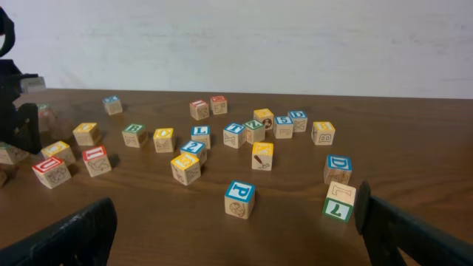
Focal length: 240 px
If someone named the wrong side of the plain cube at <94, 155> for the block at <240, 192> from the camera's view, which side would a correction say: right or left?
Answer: right
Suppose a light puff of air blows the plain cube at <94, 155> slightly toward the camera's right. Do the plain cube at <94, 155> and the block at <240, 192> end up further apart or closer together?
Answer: closer together
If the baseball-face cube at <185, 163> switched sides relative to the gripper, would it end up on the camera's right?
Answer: yes
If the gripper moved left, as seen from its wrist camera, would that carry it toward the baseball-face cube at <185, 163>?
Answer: yes
